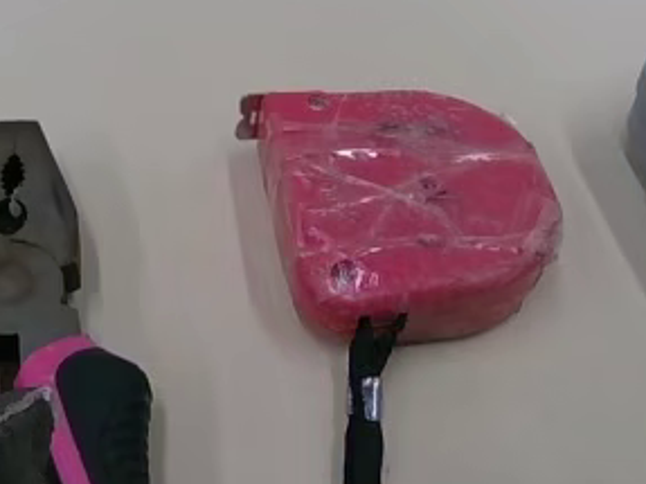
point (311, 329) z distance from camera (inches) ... 6.9
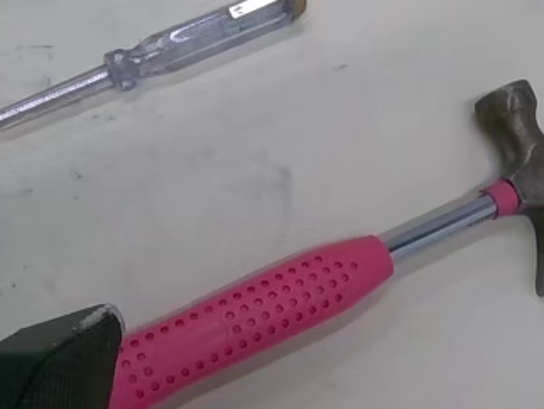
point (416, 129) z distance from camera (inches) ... 9.2
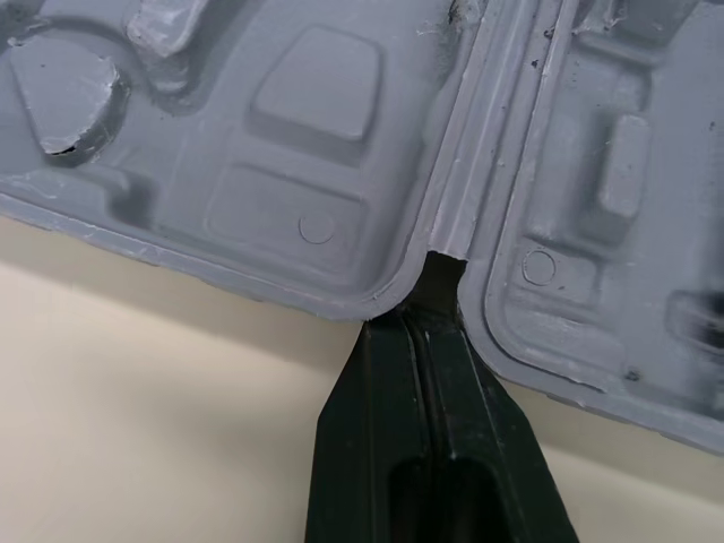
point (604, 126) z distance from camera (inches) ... 4.1
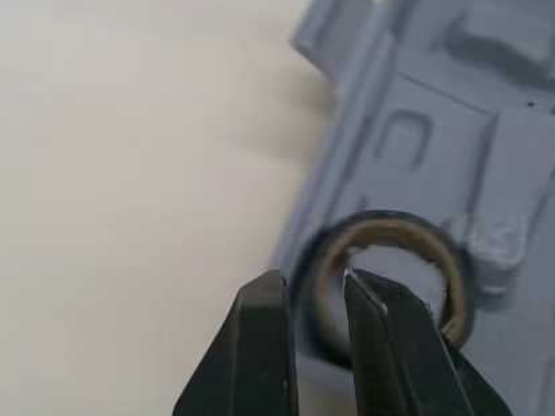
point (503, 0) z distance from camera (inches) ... 7.8
